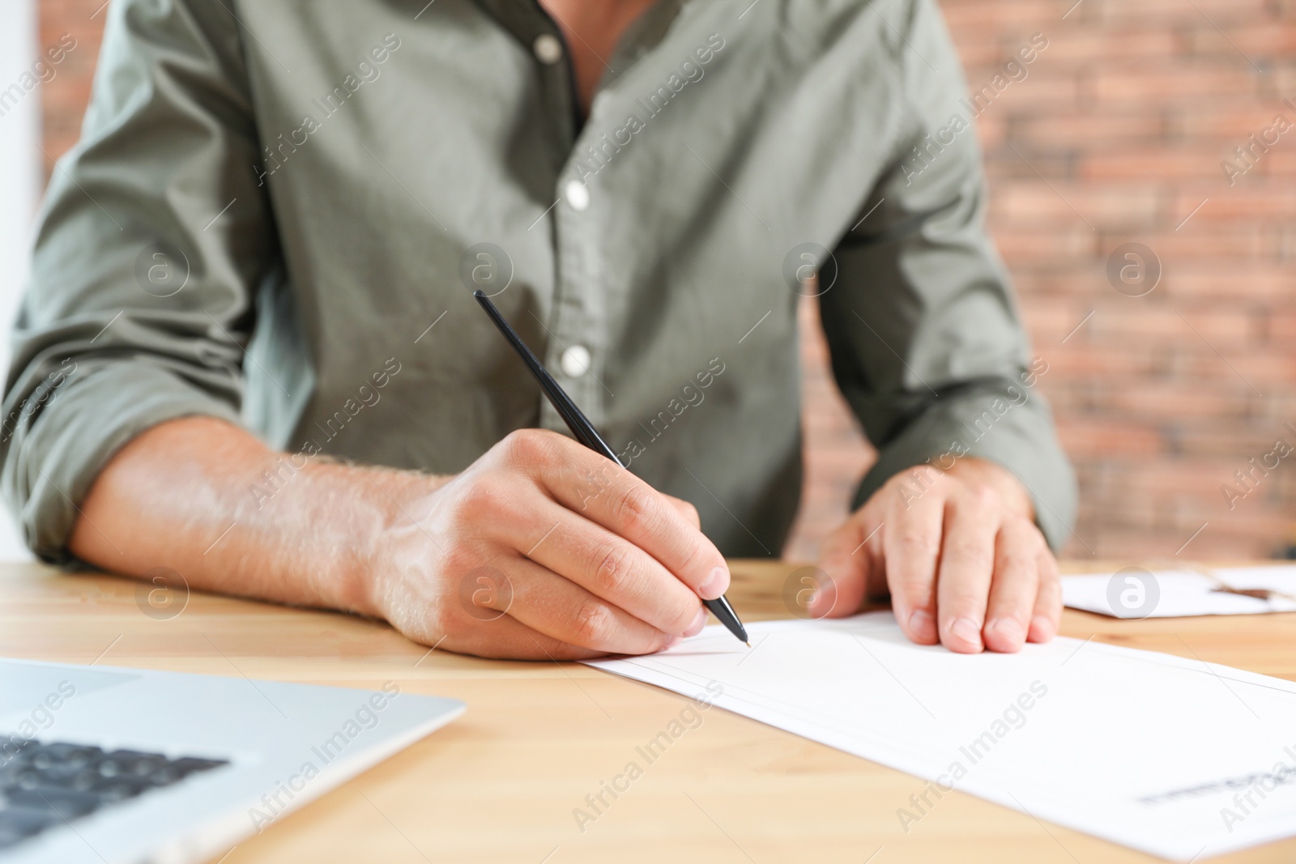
What depth does the camera see the black pen at? -> 40.9cm
I need the length of the black pen. -> 13.0cm
